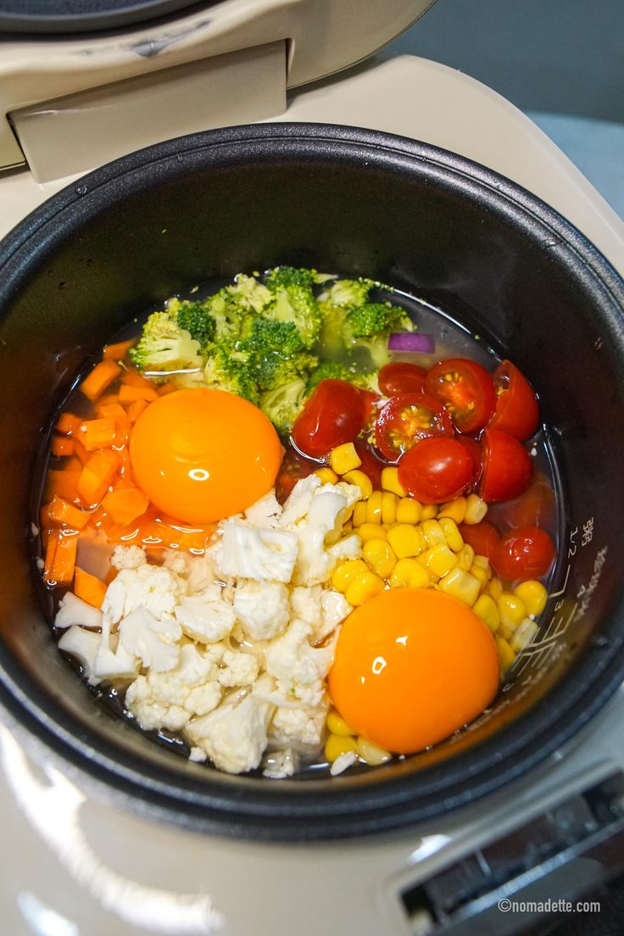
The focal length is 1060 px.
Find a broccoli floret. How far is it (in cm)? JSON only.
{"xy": [164, 347], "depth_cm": 28.2}
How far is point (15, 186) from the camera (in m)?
0.26
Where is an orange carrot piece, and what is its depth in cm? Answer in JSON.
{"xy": [97, 476], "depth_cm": 27.5}
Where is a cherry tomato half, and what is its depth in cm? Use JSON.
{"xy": [329, 419], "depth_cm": 27.4}
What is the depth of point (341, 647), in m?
0.25
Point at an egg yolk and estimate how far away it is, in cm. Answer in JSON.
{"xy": [412, 668], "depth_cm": 24.2}
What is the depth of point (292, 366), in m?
0.28
